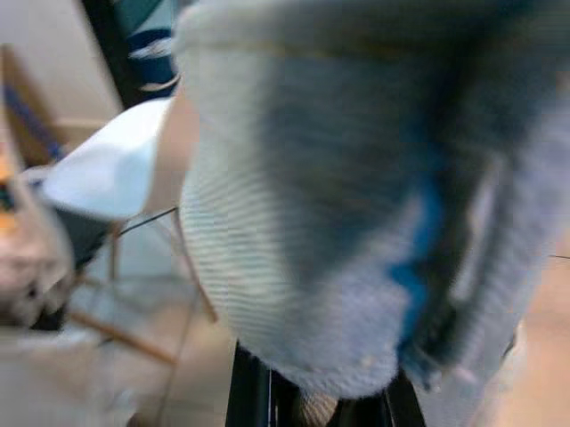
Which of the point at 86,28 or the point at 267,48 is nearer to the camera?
the point at 267,48

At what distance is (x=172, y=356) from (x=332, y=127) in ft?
3.017

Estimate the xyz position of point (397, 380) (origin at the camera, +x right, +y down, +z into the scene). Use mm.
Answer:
(20, 30, 64)

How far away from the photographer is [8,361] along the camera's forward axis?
0.270 m

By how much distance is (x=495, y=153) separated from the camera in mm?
54

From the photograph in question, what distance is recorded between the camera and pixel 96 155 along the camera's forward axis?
795mm

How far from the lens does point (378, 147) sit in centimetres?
5.3

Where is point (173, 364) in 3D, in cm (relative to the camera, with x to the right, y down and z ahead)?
(-26.8, 35.7, 84.3)

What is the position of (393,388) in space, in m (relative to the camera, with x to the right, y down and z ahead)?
(0.019, 0.031, 0.064)

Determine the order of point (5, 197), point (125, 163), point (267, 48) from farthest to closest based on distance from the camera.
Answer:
point (125, 163)
point (5, 197)
point (267, 48)

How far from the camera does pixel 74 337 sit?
1.090 feet

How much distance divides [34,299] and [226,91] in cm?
52.1

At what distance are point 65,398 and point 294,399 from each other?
33.3 centimetres

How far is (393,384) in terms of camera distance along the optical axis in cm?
6.4

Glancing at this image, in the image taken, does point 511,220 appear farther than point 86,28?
No

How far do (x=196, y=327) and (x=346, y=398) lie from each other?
0.909 m

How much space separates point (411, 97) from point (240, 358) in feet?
0.183

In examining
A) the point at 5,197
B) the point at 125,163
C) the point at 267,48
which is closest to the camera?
the point at 267,48

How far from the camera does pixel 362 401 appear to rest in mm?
63

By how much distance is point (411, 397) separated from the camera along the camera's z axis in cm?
6.4

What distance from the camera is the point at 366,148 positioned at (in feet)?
0.176

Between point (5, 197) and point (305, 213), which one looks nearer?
point (305, 213)

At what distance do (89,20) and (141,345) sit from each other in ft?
2.760
